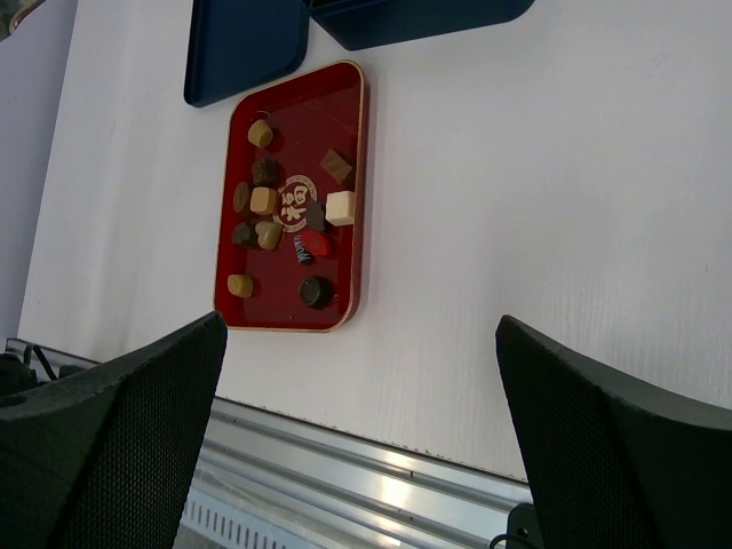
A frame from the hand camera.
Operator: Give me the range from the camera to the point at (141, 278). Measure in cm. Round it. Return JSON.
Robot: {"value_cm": 55}
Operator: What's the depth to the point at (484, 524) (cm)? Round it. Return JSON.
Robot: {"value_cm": 29}
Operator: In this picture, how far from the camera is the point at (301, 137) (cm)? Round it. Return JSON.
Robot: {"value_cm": 43}
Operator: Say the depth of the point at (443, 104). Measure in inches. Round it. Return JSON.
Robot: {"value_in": 14}
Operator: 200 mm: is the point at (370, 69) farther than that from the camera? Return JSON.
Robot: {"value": true}
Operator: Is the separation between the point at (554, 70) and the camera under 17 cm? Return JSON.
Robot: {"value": false}
